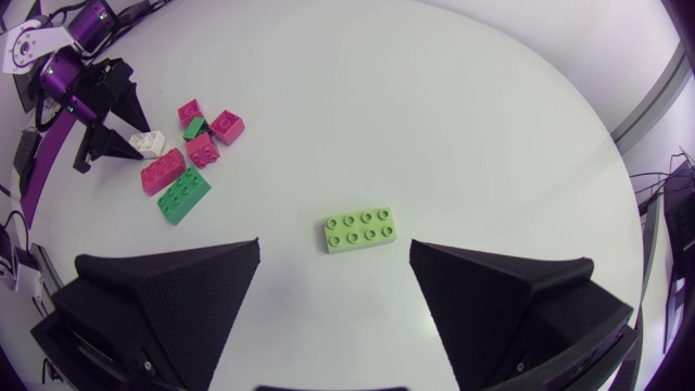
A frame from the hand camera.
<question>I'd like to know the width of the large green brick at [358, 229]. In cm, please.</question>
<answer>3.3 cm, roughly.</answer>
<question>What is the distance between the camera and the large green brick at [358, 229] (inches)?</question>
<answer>Maybe 8.5 in.</answer>
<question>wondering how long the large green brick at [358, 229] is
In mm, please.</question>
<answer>62 mm.</answer>
